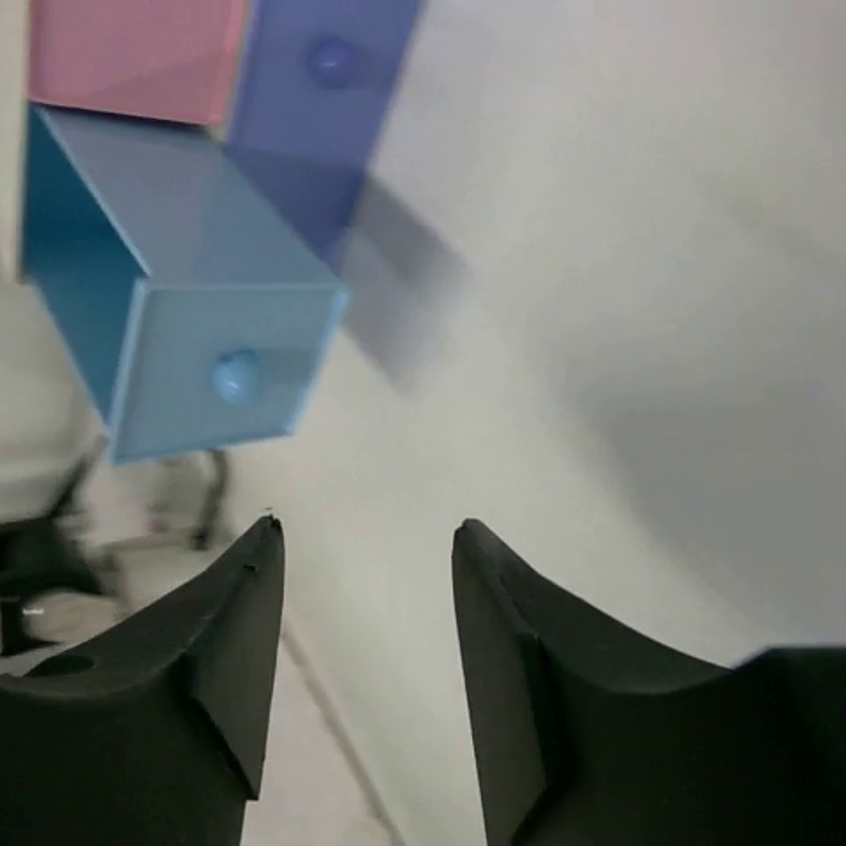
<question>How much further along its pointing direction must the tool tip go to reach the level of the light blue drawer located at (194, 309)?</question>
<answer>Roughly 87 mm ahead of the tips.</answer>
<question>How much further along its pointing direction must the tool tip go to reach the level of the pink drawer-box located at (159, 60)?</question>
<answer>Roughly 204 mm ahead of the tips.</answer>
<question>Quick one: lateral offset from the jaws to the light blue drawer located at (194, 309)?</question>
<answer>54 mm to the left to line up with the light blue drawer located at (194, 309).</answer>
<question>sideways move needed to align with the pink drawer-box located at (159, 60)?</question>
<answer>82 mm to the left or so.</answer>
